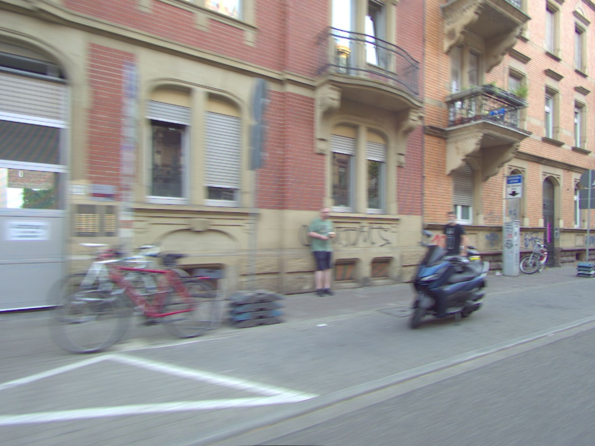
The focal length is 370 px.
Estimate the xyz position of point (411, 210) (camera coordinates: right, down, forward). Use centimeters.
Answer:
(311, -31, 1011)

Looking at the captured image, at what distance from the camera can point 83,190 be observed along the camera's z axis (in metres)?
5.65

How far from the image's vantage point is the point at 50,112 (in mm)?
5598

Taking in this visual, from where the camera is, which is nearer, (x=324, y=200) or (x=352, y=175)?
(x=324, y=200)

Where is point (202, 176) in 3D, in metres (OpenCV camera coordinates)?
(-1.81, -0.85, 6.87)

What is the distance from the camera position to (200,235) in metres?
6.79

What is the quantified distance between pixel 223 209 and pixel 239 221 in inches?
17.2

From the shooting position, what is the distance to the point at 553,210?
15860mm

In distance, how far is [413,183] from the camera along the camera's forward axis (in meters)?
10.1

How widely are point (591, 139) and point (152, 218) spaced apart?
20.6m

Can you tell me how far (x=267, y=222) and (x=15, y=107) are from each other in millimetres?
4539

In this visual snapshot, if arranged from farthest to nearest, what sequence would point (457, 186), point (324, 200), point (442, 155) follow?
point (457, 186)
point (442, 155)
point (324, 200)

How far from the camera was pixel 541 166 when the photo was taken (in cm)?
1499

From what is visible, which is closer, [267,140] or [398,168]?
[267,140]

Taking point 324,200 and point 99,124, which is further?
point 324,200

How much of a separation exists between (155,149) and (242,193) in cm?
608

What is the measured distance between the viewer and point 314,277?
7900 millimetres

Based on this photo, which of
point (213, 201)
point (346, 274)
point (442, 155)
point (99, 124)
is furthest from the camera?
point (442, 155)

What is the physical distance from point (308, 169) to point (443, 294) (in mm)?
3838

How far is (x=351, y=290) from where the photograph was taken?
26.0 feet

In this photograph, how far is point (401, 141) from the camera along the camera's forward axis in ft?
32.0

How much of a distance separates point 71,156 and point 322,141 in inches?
195

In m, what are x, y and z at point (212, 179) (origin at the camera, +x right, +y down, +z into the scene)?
(-1.66, -0.81, 7.06)
